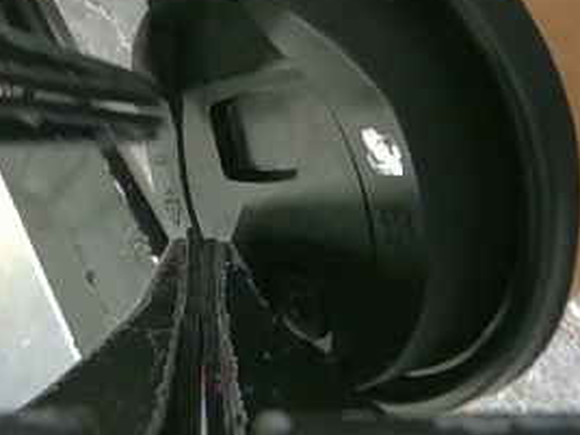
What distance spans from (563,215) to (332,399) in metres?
0.05

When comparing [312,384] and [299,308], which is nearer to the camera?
[312,384]

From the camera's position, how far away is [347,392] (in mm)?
86

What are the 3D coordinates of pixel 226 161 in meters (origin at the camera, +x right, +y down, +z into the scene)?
(-0.011, -0.010, 0.143)

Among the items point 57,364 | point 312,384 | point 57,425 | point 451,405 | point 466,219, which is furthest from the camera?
point 57,364

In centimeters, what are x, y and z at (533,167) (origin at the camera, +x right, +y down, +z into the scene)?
(3.1, -0.7, 11.1)

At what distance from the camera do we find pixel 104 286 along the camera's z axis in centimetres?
43.2

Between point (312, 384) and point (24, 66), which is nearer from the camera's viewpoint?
point (312, 384)

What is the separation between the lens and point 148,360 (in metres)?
0.09

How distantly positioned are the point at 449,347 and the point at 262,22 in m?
0.05

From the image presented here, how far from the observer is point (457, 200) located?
0.11m

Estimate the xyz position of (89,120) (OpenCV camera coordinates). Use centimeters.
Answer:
(-3.1, -1.5, 13.0)

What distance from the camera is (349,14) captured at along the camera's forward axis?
112 mm

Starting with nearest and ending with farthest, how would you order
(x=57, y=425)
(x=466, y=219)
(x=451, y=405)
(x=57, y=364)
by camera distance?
1. (x=57, y=425)
2. (x=466, y=219)
3. (x=451, y=405)
4. (x=57, y=364)

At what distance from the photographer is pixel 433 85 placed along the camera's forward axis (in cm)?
11.0

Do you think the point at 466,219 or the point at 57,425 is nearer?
the point at 57,425

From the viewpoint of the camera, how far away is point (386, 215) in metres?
0.11

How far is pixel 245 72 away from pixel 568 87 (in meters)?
0.05

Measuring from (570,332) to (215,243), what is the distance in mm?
122

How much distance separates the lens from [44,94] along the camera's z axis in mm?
126

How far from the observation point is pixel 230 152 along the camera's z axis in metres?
0.14

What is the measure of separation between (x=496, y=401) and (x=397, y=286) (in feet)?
0.49
